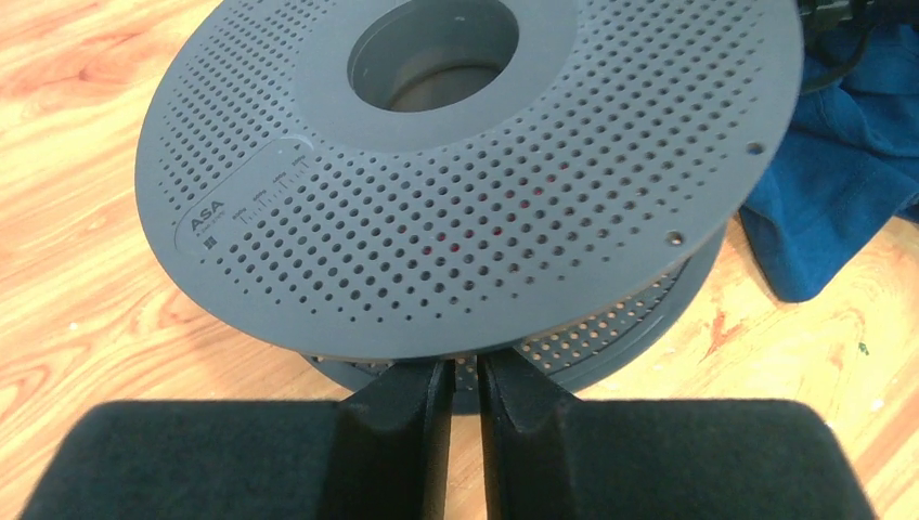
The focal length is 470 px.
| the dark grey perforated plastic spool seen at (x=377, y=233) left/right from fingers | 21 millimeters to the left |
| hand lateral shift for the blue cloth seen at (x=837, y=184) | 187 millimeters to the right |
| fingertips to the blue cloth along approach axis | 104 millimeters |
